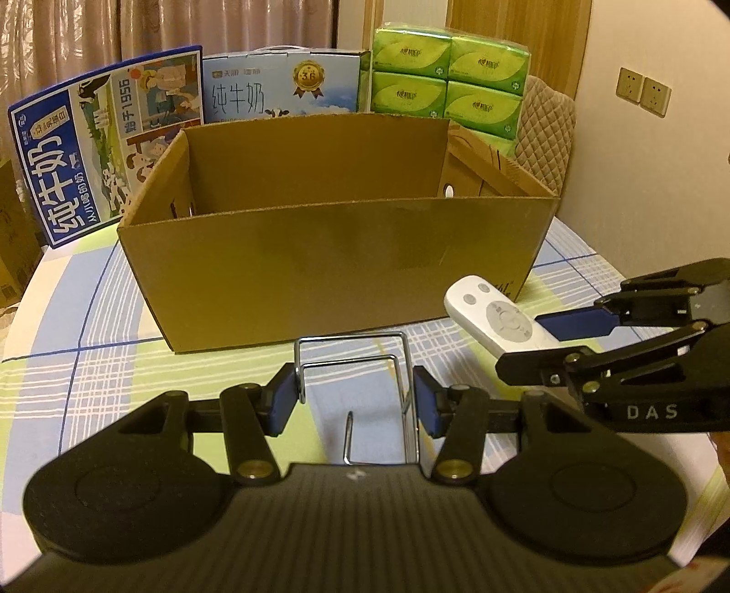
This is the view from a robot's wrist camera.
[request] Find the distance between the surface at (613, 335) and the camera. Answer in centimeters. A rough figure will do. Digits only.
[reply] 30
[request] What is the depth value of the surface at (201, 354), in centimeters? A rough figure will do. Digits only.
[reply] 26
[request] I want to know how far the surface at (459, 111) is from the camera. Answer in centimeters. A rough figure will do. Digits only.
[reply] 51
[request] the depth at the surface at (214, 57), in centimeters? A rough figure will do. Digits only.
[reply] 39
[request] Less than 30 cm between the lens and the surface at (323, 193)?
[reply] Nope.
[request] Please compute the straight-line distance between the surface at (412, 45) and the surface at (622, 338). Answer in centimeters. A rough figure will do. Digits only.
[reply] 53
